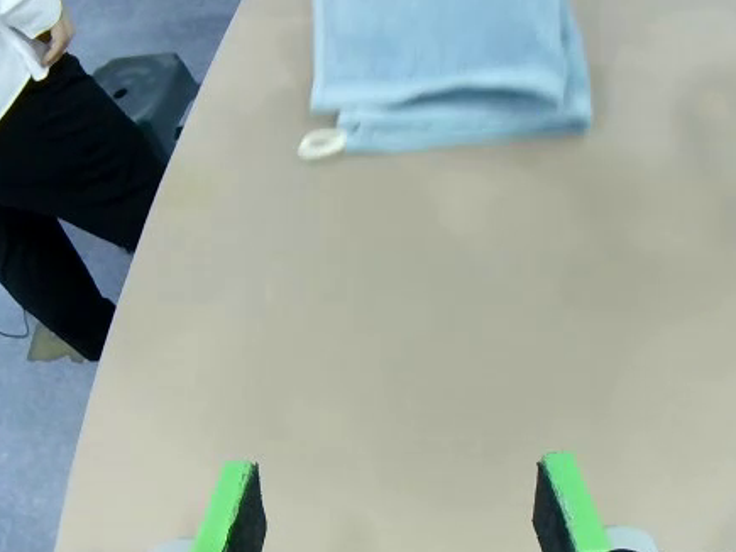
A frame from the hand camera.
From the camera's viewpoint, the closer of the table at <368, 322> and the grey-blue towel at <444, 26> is the table.
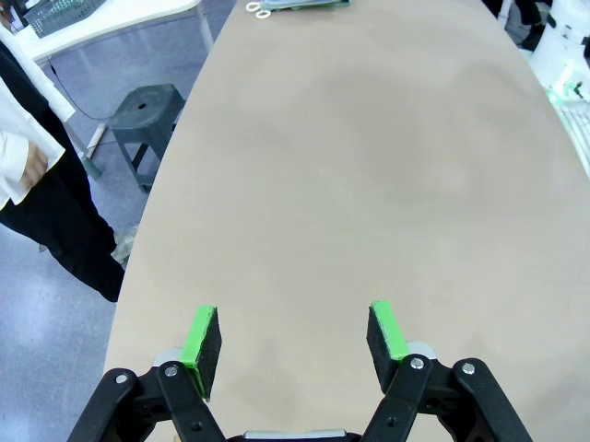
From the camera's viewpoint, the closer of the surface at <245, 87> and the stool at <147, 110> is the surface at <245, 87>.
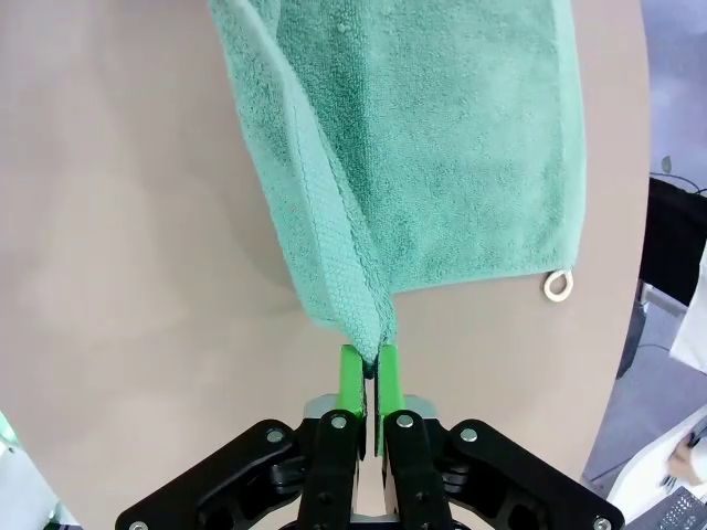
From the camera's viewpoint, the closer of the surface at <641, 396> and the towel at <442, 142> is the towel at <442, 142>.
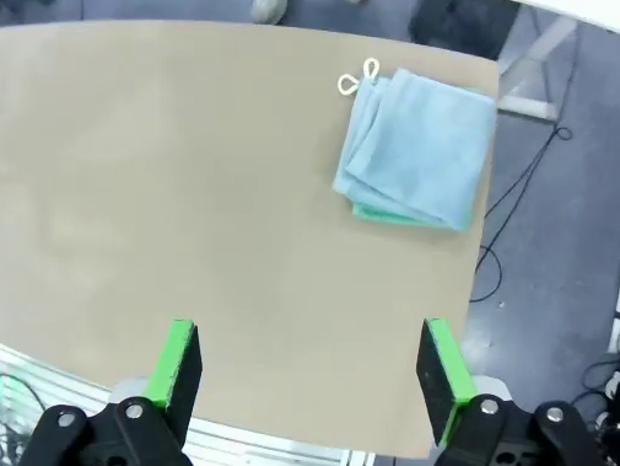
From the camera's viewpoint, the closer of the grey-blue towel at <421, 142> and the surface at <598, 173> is the grey-blue towel at <421, 142>.
